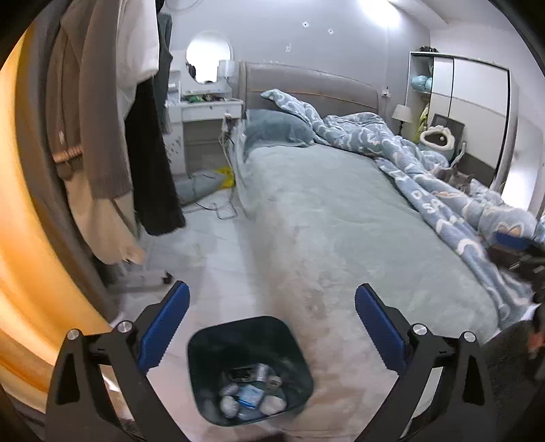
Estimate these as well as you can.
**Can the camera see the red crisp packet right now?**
no

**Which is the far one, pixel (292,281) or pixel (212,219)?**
Ranking pixel (292,281) and pixel (212,219) by depth, the farther comes out as pixel (212,219).

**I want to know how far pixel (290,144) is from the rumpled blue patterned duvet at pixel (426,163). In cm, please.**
The estimated distance from the rumpled blue patterned duvet at pixel (426,163) to pixel (290,144) is 81.0 centimeters.

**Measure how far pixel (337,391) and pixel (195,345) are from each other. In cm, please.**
The distance from pixel (337,391) to pixel (195,345) is 28.8 centimeters.

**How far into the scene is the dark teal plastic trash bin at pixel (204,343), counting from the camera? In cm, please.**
The depth of the dark teal plastic trash bin at pixel (204,343) is 38.7 centimeters.

